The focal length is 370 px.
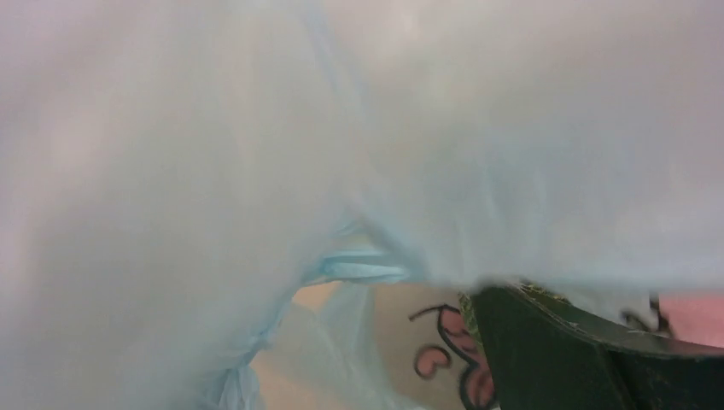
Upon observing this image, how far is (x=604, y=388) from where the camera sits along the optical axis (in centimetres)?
6.1

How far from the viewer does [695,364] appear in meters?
0.045

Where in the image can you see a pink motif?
(431, 359)

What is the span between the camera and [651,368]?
5.1cm

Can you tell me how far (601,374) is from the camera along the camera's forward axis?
62 mm

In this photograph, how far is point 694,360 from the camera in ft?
0.146

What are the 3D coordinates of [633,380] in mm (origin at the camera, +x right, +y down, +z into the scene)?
(40, 25, 55)

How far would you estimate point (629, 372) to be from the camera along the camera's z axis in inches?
2.18

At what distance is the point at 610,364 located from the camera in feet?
0.197

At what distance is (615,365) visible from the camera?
59 mm
